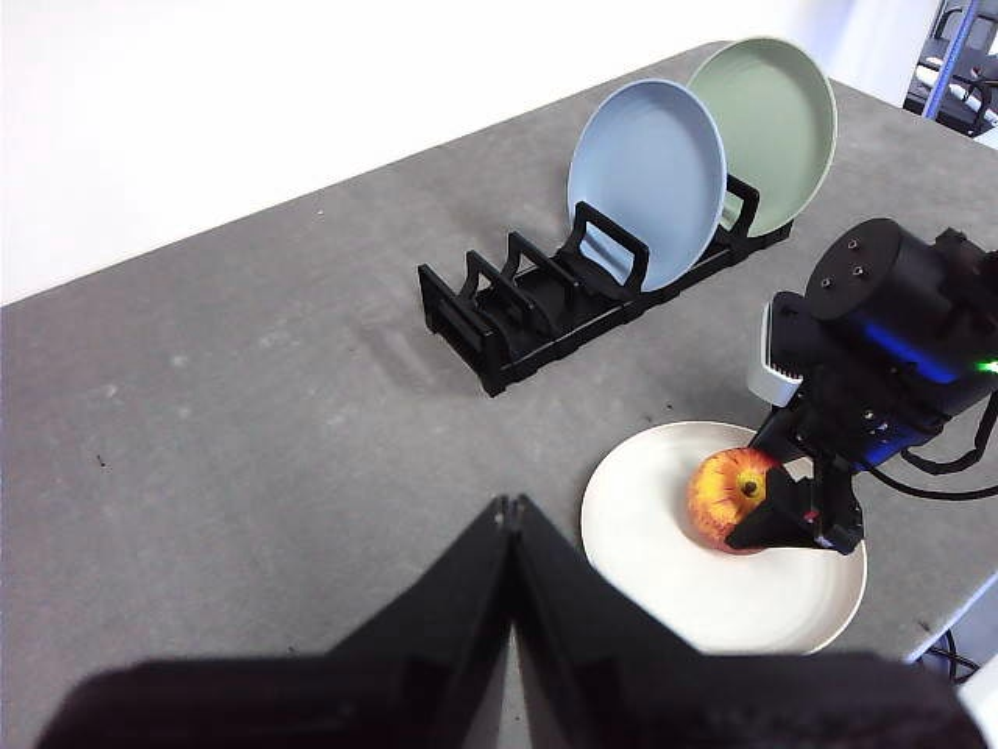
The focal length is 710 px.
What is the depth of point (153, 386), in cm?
66.6
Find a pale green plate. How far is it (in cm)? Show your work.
Pixel: (772, 110)
Opposite edges: (740, 41), (809, 204)
Size in the image = √((809 - 740)² + (204 - 41)²) = 177 px
True size ≈ 18.3 cm
Distance from the camera = focal length · true size / size in the image = 710 · 18.3 / 177 = 73.4 cm
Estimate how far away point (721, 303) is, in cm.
71.6
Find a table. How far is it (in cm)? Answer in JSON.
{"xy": [236, 423], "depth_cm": 63.2}
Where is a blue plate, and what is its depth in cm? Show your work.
Pixel: (647, 164)
Opposite edges: (611, 219), (711, 119)
Size in the image = √((711 - 611)² + (219 - 119)²) = 141 px
True size ≈ 13.8 cm
Distance from the camera = focal length · true size / size in the image = 710 · 13.8 / 141 = 69.5 cm
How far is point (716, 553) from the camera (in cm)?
52.2
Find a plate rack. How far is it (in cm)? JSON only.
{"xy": [538, 305], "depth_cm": 65.2}
